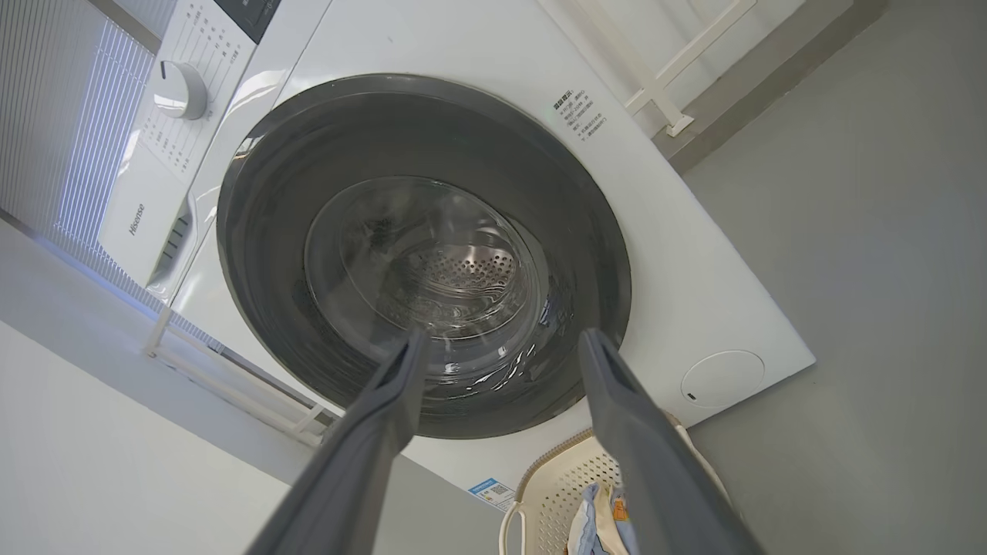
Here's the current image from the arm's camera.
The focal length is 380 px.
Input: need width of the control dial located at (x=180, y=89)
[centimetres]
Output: 5.2 cm
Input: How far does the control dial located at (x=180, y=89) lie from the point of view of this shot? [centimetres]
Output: 35.6 cm
